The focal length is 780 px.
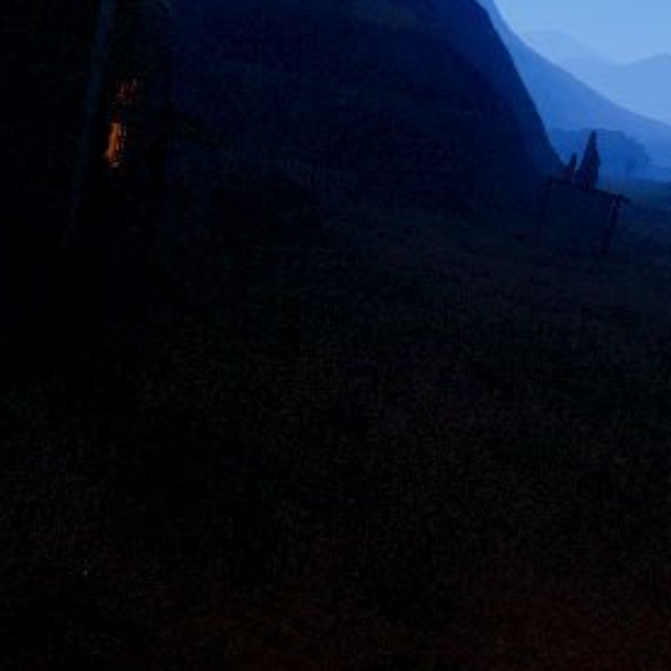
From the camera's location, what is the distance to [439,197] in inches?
1124

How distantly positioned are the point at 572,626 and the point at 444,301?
384 inches

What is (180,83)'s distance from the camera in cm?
2775

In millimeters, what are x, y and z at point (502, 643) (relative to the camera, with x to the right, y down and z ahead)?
(1331, 2384, 6965)

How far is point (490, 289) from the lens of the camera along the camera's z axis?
18.5 meters

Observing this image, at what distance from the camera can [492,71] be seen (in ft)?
168

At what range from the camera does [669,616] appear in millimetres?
7909

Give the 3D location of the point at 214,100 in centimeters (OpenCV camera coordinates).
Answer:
(-455, -888, 2762)

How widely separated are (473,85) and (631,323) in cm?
1931

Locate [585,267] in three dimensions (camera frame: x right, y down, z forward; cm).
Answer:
(767, -233, 2438)

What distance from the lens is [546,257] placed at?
80.7ft

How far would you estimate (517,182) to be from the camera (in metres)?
33.8

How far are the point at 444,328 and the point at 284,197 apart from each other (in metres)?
6.44

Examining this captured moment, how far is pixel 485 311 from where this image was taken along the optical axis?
1663cm

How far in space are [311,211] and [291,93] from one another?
35.1 feet

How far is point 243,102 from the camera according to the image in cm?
2760
